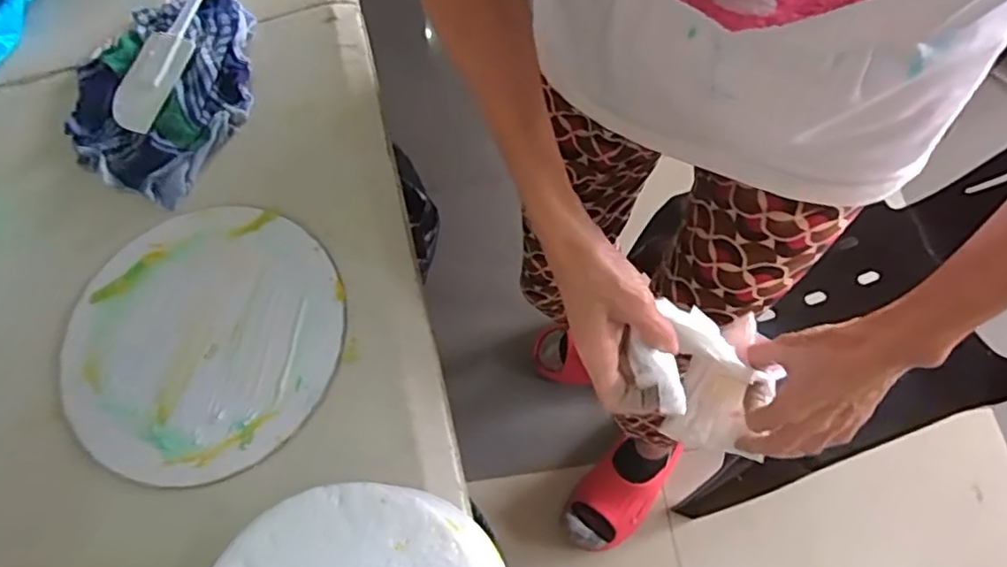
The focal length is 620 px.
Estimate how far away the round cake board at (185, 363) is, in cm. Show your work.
Edges: (61, 344), (344, 342)
Physical size: about 19.6 cm
Apparent size = sqrt((344 - 61)^2 + (344 - 342)^2) = 283 px
Distance = focal length * physical size / apparent size = 620 * 19.6 / 283 = 42.9 cm
